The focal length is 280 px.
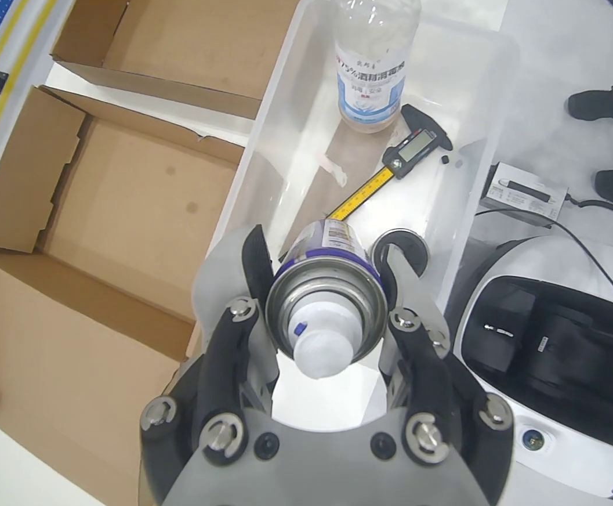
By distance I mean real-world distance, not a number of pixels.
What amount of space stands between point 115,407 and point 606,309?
3.178ft

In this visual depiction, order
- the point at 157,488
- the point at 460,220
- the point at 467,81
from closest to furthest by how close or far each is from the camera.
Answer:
the point at 157,488, the point at 460,220, the point at 467,81

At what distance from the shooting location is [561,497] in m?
0.807

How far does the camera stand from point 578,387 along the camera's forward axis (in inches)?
23.52

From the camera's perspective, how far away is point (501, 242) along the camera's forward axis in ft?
2.896

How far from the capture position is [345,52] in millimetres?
208

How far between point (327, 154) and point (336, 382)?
261mm

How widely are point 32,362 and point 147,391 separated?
0.186 metres

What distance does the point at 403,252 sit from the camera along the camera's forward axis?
0.796ft

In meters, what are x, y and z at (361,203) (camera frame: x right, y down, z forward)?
(0.062, -0.055, 0.306)

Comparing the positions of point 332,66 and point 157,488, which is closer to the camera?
point 157,488

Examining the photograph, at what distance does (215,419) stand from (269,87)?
0.252m

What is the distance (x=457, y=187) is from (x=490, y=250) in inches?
29.06

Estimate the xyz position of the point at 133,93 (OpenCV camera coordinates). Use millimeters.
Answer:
(-236, -217, 378)

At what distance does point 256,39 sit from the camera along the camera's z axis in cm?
34.8

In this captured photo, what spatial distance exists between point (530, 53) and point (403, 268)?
141.5cm

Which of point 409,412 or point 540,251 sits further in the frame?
point 540,251

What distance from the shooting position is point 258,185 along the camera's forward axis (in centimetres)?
26.9

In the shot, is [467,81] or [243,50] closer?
[467,81]

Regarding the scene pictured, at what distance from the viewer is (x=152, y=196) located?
14.20 inches

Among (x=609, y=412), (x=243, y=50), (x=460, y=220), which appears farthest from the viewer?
(x=609, y=412)

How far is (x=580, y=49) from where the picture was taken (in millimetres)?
911

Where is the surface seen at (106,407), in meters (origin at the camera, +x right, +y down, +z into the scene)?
(-0.224, 0.172, 0.313)
